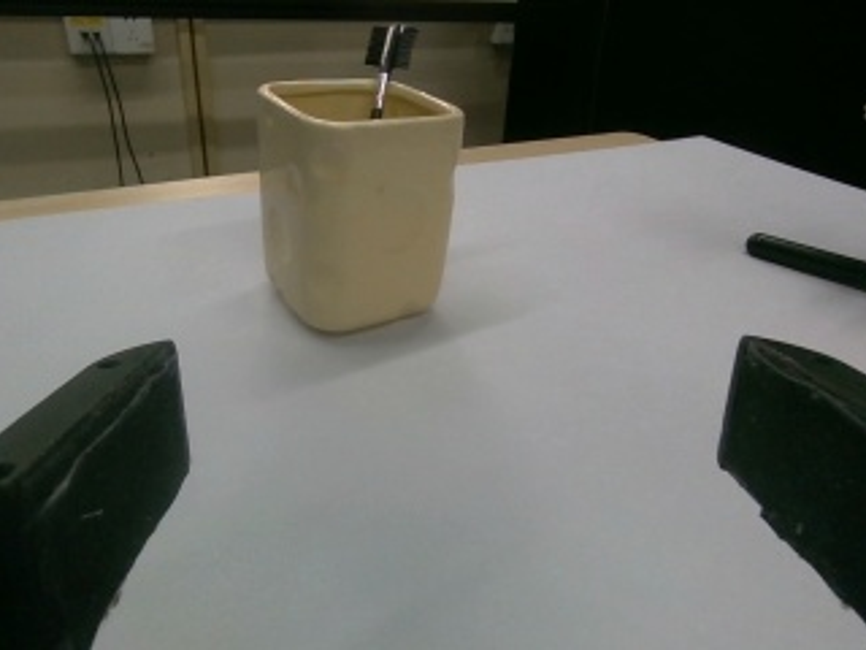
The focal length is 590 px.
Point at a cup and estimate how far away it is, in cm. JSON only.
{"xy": [358, 171], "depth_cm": 25.1}
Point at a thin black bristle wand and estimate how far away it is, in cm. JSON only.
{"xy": [393, 39], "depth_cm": 31.3}
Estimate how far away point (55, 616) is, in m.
0.06
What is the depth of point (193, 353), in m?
0.28
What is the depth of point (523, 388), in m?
0.28
